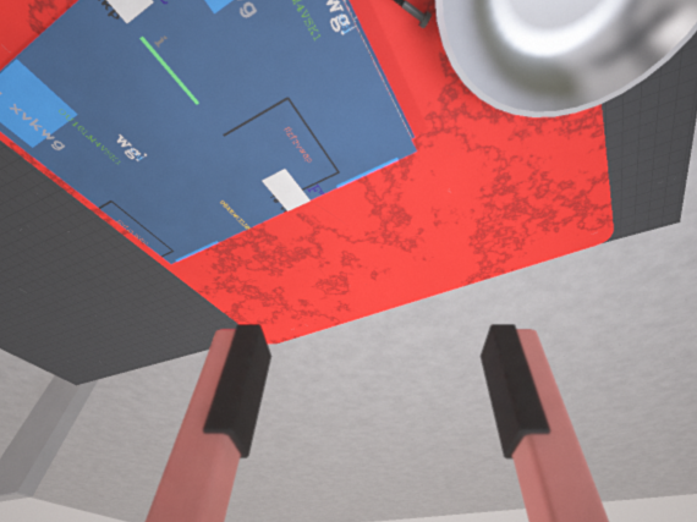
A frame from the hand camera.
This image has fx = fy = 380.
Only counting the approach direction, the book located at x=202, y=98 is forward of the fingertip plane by 0.142 m.
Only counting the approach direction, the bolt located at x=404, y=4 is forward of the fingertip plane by 0.154 m.
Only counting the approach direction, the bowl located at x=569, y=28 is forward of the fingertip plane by 0.156 m.
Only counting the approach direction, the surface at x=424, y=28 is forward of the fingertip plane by 0.160 m.
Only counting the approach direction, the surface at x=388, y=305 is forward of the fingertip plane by 0.167 m.
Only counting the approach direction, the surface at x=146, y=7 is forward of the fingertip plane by 0.141 m.
